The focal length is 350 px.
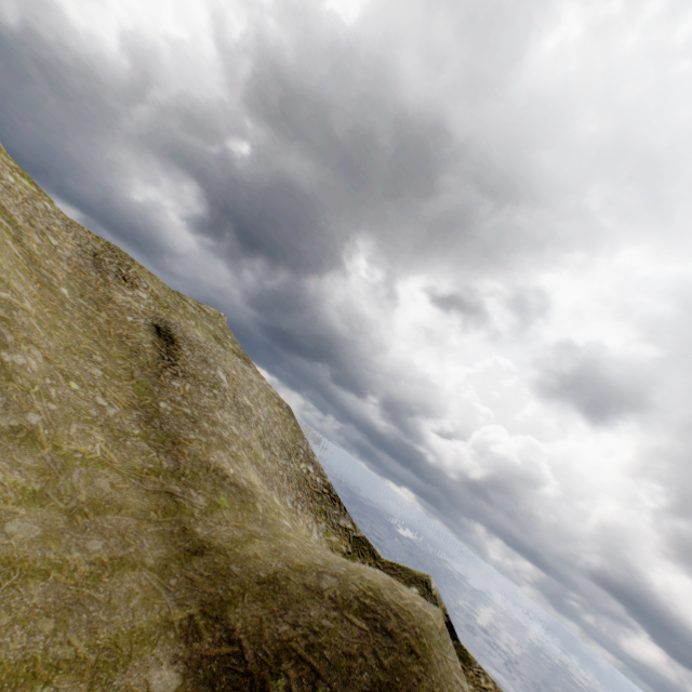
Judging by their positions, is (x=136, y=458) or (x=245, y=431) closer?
(x=136, y=458)

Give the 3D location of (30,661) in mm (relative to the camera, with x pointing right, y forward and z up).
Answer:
(-8668, 9516, -8668)

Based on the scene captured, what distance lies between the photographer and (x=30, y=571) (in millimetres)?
11219

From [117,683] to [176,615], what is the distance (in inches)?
106

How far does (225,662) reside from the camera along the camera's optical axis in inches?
484

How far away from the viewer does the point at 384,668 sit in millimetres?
13672

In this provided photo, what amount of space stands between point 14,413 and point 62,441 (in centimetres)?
233

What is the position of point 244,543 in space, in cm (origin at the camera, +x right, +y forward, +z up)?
(-529, 1811, -1033)

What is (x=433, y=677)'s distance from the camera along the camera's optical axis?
14.3 metres

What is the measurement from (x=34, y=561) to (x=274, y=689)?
9221mm

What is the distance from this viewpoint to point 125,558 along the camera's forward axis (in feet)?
46.0

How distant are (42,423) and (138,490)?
5.52 m

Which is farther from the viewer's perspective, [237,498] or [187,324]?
[187,324]

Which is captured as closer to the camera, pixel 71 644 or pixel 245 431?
pixel 71 644

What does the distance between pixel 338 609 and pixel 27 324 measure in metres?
22.0

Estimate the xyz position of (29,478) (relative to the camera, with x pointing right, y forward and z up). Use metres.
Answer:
(-12.53, 13.71, -5.25)

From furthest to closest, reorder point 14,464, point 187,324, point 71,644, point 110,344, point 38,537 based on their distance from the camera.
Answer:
point 187,324
point 110,344
point 14,464
point 38,537
point 71,644

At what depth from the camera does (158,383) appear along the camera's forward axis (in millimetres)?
27906

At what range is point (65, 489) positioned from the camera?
14672 mm

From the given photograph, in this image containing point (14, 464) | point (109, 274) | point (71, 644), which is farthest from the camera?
point (109, 274)

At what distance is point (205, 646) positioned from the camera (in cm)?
1252

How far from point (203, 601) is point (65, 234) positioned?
129 ft

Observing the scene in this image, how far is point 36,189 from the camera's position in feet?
122
